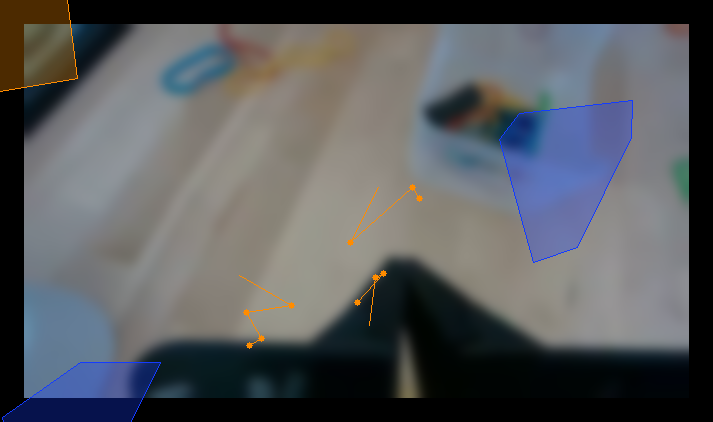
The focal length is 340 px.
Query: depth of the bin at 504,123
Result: 30.6 cm
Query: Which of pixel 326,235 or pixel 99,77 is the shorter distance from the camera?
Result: Pixel 326,235
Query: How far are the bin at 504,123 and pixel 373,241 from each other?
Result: 16.3 cm
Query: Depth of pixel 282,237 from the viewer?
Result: 27.1 cm
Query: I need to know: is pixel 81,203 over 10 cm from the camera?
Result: Yes
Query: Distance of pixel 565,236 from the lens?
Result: 29.2 cm
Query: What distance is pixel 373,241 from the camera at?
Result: 27.6 cm
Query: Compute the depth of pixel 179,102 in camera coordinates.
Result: 31.6 cm
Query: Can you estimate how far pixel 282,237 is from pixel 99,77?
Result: 24.6 cm
